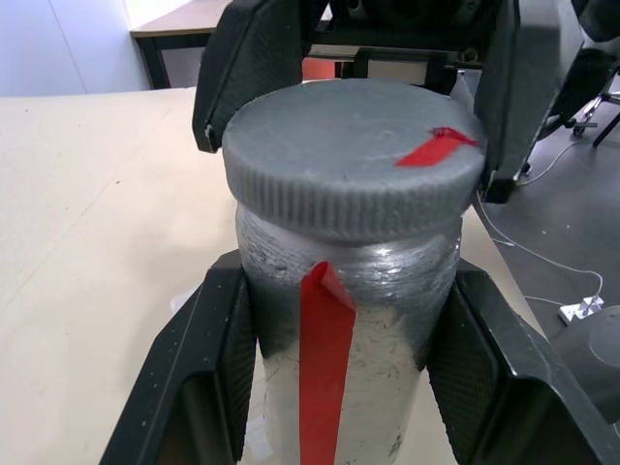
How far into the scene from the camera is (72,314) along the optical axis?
27.2 centimetres

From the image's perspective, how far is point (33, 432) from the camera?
205 millimetres

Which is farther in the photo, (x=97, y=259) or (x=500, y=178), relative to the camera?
(x=97, y=259)

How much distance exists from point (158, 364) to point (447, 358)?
5.4 cm

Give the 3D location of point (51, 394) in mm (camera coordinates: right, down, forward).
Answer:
(-150, 95, 222)

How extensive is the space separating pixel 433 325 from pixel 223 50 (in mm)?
67

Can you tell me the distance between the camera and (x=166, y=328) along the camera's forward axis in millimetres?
66

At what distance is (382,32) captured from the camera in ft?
0.38

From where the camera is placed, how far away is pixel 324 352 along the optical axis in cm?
6.9

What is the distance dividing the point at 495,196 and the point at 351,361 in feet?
0.12

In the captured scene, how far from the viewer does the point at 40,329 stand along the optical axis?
262mm

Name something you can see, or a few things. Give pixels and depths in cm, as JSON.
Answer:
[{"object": "silvery-grey jar", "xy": [344, 387], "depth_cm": 7.4}]

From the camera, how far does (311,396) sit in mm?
76

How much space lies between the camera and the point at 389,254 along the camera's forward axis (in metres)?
0.06

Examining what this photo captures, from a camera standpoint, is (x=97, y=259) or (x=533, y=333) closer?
(x=533, y=333)

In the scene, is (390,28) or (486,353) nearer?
(486,353)

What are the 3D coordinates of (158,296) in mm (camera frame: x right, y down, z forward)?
(-110, 47, 281)

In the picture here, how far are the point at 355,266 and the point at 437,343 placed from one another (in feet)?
0.11
